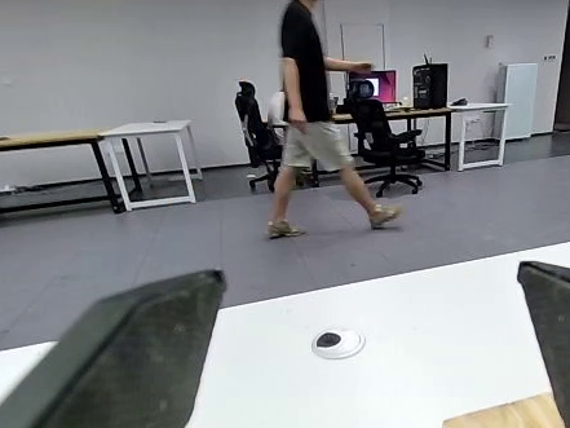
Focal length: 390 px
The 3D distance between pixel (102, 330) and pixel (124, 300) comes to 8mm.
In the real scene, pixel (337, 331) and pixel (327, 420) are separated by 138mm, point to point.
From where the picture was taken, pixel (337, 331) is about 468mm away.
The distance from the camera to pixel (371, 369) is 399mm.
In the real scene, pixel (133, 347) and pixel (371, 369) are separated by 381mm, point to point.
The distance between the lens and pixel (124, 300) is 72mm.
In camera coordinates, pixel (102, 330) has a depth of 65mm.
